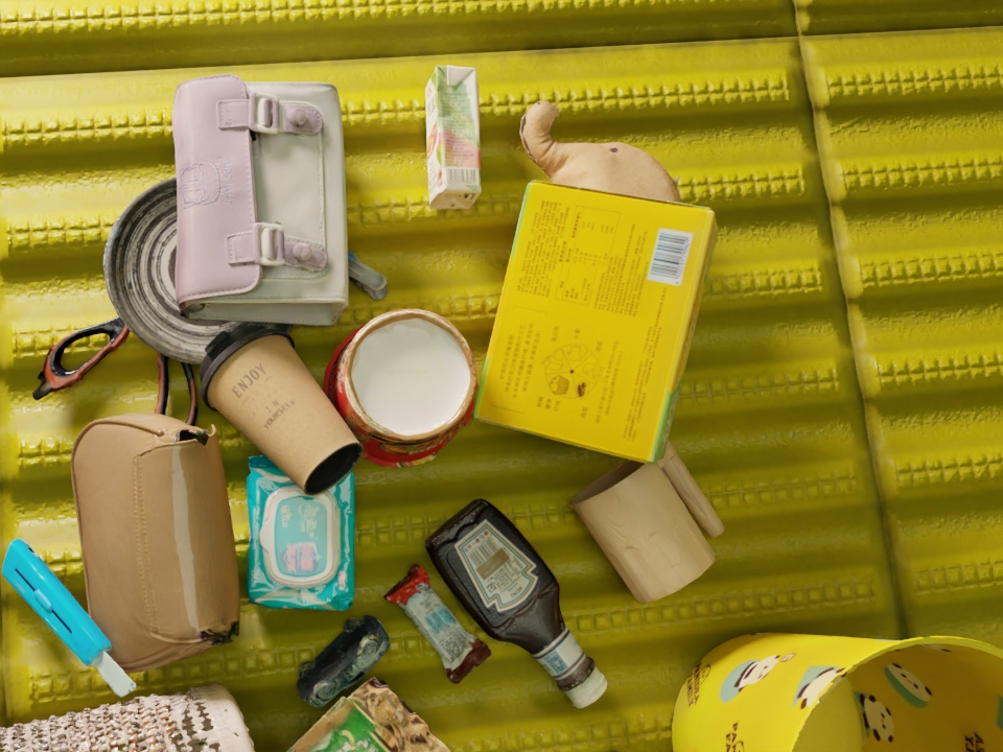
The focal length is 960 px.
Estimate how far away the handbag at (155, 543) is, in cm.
77.1
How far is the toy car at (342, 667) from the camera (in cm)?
81.5
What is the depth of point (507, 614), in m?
0.813
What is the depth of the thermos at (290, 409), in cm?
80.0
